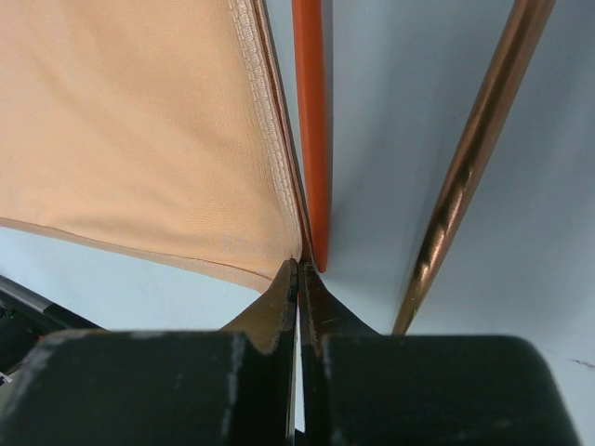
Q1. Estimate depth: the copper-brown utensil @ (470, 167).
A) 0.094 m
B) 0.057 m
A1. A

Q2. Estimate depth: the orange-red utensil @ (311, 121).
A) 0.183 m
B) 0.112 m
A2. B

Q3. Estimate depth: the surface at (388, 215).
A) 0.120 m
B) 0.032 m
C) 0.017 m
D) 0.062 m
A3. A

Q4. Estimate depth: the surface at (129, 18).
A) 0.037 m
B) 0.070 m
C) 0.130 m
D) 0.243 m
A4. C

Q5. Estimate depth: the surface at (530, 300).
A) 0.111 m
B) 0.055 m
C) 0.078 m
D) 0.156 m
A5. A

Q6. Estimate depth: the surface at (46, 28).
A) 0.155 m
B) 0.236 m
A6. A

Q7. What's the distance from my viewpoint to the surface at (14, 147)?
A) 0.234 m
B) 0.413 m
A7. A

